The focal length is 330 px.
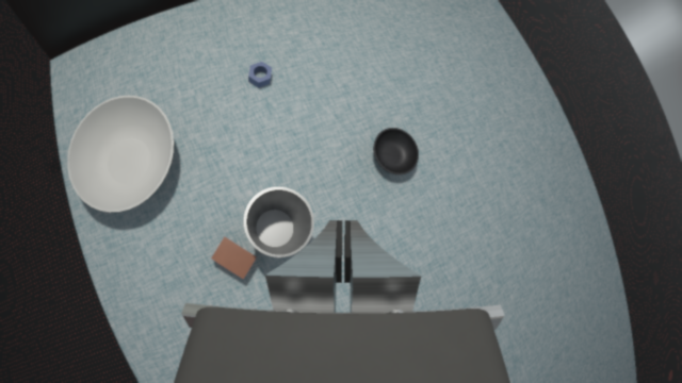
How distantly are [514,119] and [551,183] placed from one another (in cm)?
18.1

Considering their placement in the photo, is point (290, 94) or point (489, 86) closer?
point (290, 94)

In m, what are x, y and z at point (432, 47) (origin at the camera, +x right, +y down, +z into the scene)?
(0.203, -0.321, 0.675)

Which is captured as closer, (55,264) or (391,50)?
(391,50)

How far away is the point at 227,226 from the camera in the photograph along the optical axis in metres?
0.493

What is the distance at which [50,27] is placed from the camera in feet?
1.321

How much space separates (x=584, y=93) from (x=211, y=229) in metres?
2.645

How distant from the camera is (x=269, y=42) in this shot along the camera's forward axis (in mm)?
574

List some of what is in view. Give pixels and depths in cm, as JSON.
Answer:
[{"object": "nut", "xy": [260, 68], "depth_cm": 54.7}, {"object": "block", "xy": [233, 257], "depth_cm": 45.8}, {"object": "cup", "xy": [278, 221], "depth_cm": 51.1}, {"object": "bowl", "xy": [395, 151], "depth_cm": 59.0}]

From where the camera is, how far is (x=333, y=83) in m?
0.590

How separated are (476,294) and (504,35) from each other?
673mm

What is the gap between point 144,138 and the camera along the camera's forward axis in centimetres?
47.7

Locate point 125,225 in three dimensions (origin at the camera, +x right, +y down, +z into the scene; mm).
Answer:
(-340, 53, 448)

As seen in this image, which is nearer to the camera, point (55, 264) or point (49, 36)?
point (49, 36)

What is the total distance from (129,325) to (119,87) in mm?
404

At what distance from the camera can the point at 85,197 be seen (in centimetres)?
39.4

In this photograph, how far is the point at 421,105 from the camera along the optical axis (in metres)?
0.631

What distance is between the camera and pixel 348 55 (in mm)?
612
